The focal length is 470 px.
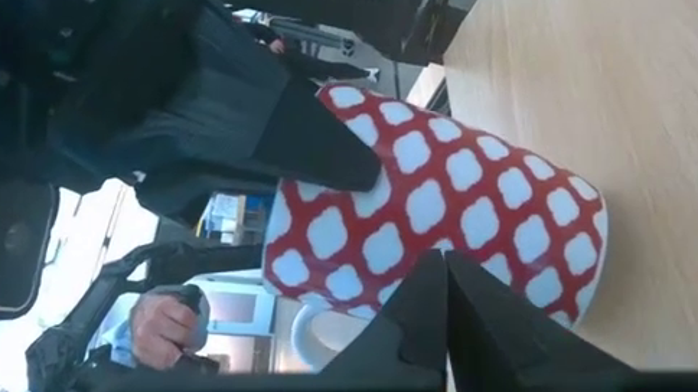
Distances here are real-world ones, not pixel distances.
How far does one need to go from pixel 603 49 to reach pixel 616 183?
0.196 ft

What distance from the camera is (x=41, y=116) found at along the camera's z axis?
0.139 m

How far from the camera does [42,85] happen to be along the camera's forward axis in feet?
0.440

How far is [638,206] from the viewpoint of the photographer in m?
0.160

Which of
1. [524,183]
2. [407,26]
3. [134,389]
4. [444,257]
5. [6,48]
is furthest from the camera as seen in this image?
[407,26]

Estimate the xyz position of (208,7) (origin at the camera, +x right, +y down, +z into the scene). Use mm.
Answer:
(-40, -54, 140)

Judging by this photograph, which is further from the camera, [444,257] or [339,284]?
[339,284]

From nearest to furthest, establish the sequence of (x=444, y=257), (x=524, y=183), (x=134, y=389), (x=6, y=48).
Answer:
(x=134, y=389) < (x=444, y=257) < (x=6, y=48) < (x=524, y=183)

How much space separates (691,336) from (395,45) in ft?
1.402

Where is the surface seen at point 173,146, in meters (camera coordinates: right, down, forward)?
(-0.051, -0.015, 0.143)

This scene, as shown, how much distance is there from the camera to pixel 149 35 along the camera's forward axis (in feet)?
0.421

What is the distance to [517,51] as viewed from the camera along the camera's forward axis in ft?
0.844

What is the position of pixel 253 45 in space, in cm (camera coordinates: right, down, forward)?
(-2.8, -4.4, 14.2)

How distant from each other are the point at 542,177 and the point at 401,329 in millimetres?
115

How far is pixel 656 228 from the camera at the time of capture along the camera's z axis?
5.93 inches

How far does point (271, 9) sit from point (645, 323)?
41.2cm

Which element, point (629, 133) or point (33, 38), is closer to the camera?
point (33, 38)

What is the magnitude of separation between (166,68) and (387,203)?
7.4 centimetres

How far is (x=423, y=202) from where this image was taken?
0.488 ft

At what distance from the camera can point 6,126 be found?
0.452 ft

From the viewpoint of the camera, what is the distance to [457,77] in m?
0.328

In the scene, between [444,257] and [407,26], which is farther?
[407,26]

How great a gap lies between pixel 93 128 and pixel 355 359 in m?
0.105
